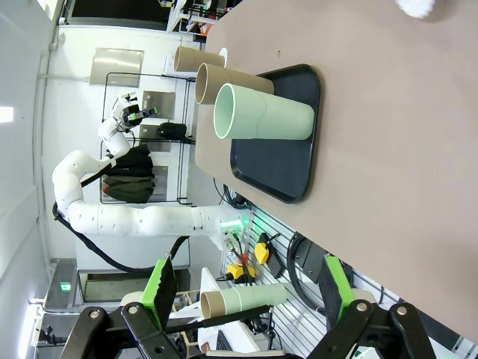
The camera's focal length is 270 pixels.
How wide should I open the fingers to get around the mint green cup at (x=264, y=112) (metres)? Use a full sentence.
The mint green cup at (x=264, y=112) has a width of 0.073 metres.
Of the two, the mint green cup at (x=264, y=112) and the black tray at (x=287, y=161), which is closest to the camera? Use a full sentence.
Between the mint green cup at (x=264, y=112) and the black tray at (x=287, y=161), the one closer to the camera is the mint green cup.
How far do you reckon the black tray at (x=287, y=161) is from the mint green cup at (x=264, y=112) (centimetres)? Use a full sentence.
As the crow flies, the black tray at (x=287, y=161) to the mint green cup at (x=264, y=112) is 16.0 centimetres.
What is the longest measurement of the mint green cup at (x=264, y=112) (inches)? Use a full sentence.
The span of the mint green cup at (x=264, y=112) along its longest direction is 6.8 inches.
